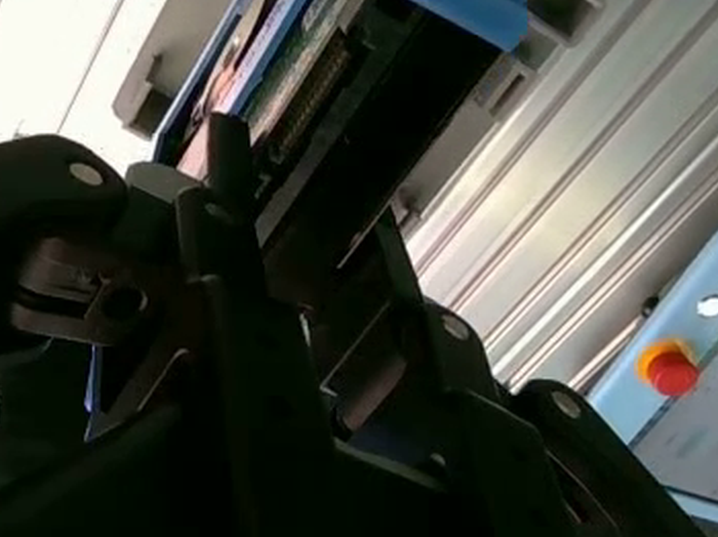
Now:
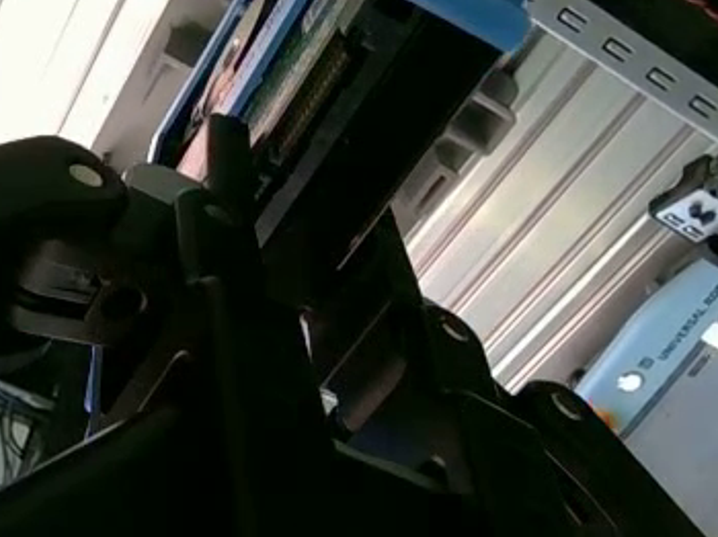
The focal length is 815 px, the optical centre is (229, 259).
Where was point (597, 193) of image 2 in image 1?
[687, 95]
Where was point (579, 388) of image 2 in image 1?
[650, 322]
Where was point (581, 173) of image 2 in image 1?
[667, 73]
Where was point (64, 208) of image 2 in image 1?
on the gripper
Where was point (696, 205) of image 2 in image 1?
out of view
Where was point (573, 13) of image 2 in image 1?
out of view
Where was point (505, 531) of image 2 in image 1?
on the gripper
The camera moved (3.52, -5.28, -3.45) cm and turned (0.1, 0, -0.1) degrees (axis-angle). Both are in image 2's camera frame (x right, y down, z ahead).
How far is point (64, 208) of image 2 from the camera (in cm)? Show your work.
Match in image 1: it moves with the camera, so can't triangulate
Depth ≈ 10.2 cm
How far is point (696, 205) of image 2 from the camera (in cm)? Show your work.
Match in image 1: out of view, so can't triangulate
Depth ≈ 37.8 cm
